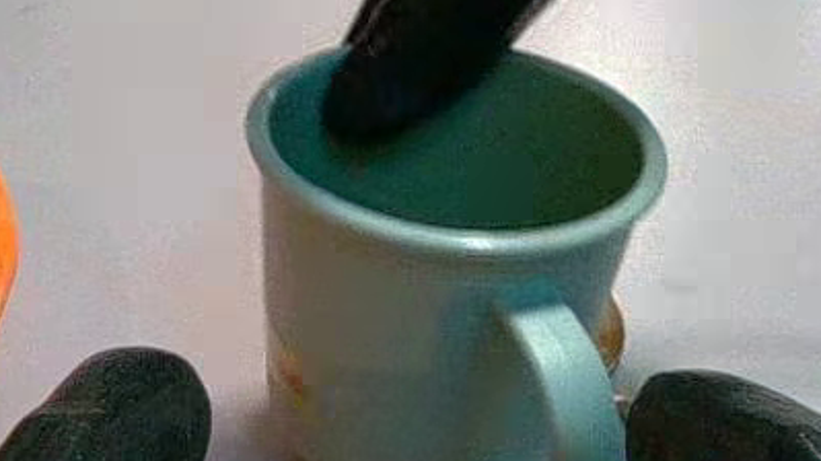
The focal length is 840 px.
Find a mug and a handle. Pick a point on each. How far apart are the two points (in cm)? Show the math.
Mug: at (443, 256), depth ≈ 13.9 cm
Handle: at (548, 433), depth ≈ 13.4 cm
Difference in the image plane ≈ 3.3 cm
Depth difference = 13.9 - 13.4 = 0.5 cm
Total distance = √(difference in the image plane² + depth difference²) = √(3.3² + 0.5²) = 3.3 cm
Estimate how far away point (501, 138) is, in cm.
20.1
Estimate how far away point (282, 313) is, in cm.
17.4
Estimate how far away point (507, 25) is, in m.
0.18
